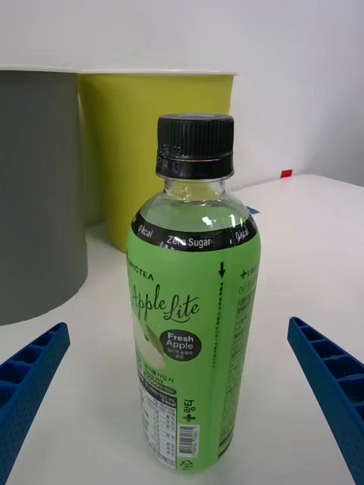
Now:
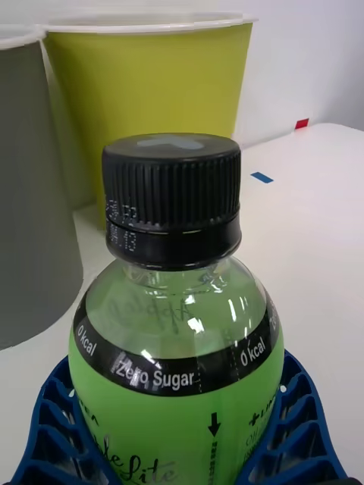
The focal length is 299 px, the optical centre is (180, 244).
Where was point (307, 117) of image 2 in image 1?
[291, 168]
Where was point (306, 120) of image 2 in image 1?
[290, 171]
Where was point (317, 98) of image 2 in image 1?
[298, 152]
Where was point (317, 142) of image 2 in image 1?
[300, 186]
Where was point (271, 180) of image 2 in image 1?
[258, 212]
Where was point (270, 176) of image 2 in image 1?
[257, 209]
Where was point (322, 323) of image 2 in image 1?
[299, 311]
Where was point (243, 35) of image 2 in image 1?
[227, 83]
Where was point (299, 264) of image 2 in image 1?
[281, 270]
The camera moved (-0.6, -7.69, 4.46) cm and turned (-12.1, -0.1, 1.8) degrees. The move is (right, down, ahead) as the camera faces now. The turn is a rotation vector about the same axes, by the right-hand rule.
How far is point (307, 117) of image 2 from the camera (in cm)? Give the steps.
Same point in image 1: (291, 168)
Lens distortion: small
Without the rotation = (291, 168) rotated by (12.1, 0.1, -1.8) degrees = (297, 92)
Disparity in y = 92 - 117 = -25 px
Pixels from centre = 92 - 244 = -152 px
Depth = (focal length * move down - pixels from centre * move ahead) / disparity = (299 * (-7.69) - (-152) * 4.46) / (-25) = (-2299.31 - (-677.92)) / (-25) = -1621.39 / (-25) = 64.9 cm
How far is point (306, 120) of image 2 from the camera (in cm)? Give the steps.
Same point in image 1: (290, 171)
Lens distortion: small
Without the rotation = (290, 171) rotated by (12.1, 0.1, -1.8) degrees = (296, 95)
Disparity in y = 95 - 120 = -25 px
Pixels from centre = 95 - 244 = -149 px
Depth = (focal length * move down - pixels from centre * move ahead) / disparity = (299 * (-7.69) - (-149) * 4.46) / (-25) = (-2299.31 - (-664.54)) / (-25) = -1634.77 / (-25) = 65.4 cm
